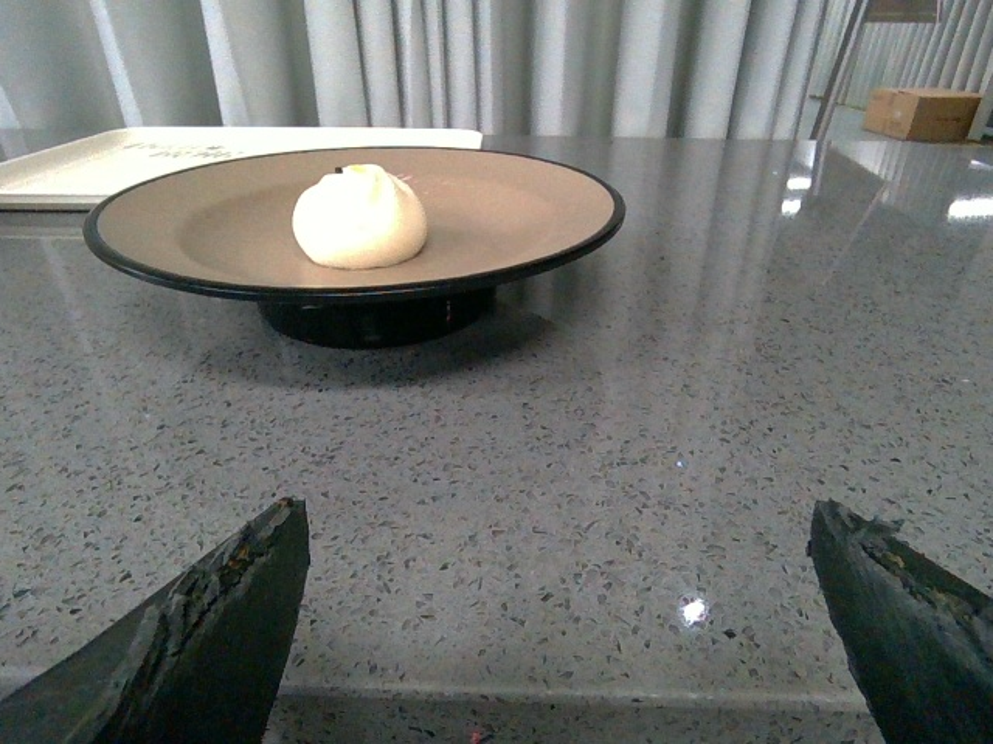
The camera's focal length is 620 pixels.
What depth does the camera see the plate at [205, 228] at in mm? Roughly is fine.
287 millimetres

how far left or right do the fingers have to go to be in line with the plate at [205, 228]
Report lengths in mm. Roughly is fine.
145 millimetres to the left

